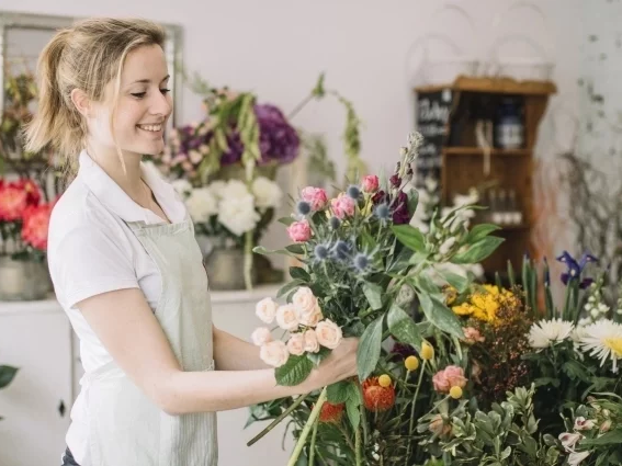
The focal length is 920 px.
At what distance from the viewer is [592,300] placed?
6.50ft

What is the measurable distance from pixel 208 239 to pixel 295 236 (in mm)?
2298

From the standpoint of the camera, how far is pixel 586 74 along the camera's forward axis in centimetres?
504

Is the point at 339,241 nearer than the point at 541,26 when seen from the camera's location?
Yes

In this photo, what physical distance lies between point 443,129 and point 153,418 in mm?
3012

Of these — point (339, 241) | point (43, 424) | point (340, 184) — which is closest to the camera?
point (339, 241)

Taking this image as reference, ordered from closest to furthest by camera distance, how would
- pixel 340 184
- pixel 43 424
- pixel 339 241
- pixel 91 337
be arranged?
pixel 339 241 < pixel 91 337 < pixel 43 424 < pixel 340 184

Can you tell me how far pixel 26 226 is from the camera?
3.15 m

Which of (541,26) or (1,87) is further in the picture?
(541,26)

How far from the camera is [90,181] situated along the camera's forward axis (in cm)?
158

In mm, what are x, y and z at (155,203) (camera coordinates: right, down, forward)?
(-296, -56, 1743)

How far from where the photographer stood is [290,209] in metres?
4.10

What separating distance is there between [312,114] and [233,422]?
1506mm

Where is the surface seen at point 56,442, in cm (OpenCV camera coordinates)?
(-87, 72, 313)

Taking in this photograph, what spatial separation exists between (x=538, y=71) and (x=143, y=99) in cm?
336

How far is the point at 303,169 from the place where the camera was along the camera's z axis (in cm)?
381

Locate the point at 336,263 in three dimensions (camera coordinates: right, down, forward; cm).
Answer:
(4, 4, 131)

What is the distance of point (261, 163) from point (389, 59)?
3.85 ft

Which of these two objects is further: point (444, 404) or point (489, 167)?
point (489, 167)

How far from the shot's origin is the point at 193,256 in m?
1.66

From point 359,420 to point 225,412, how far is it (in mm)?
1897

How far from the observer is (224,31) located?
3.97m

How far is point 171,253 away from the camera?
63.3 inches
